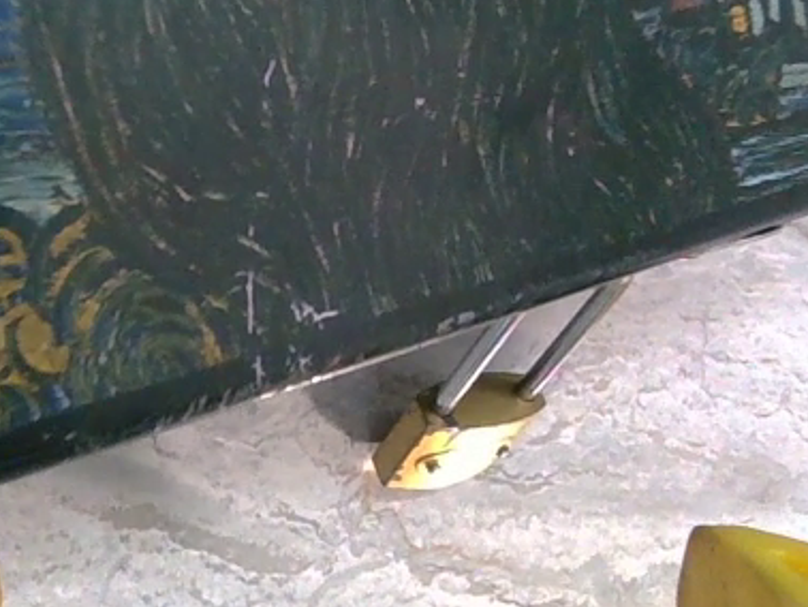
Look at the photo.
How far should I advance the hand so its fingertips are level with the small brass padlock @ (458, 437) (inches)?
Around 2.6in.
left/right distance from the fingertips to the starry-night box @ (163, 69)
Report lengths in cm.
Left 1.4cm.
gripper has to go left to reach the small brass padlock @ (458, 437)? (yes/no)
No.
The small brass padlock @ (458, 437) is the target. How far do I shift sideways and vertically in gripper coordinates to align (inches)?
Right 1.0in; down 1.2in.
